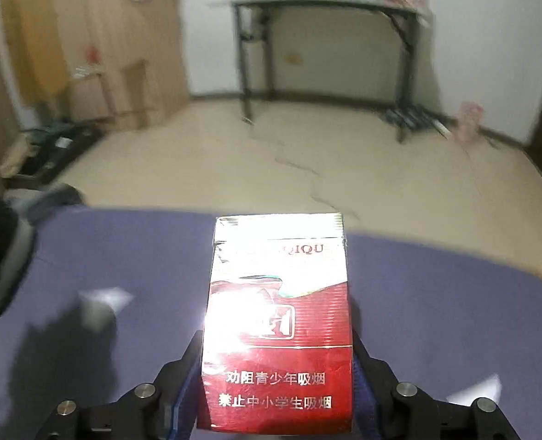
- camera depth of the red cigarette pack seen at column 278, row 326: 9.5 cm
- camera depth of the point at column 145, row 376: 17.9 cm
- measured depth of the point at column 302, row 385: 8.4 cm
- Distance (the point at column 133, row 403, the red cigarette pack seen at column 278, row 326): 5.6 cm
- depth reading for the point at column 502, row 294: 18.3 cm
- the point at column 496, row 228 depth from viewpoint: 100.3 cm
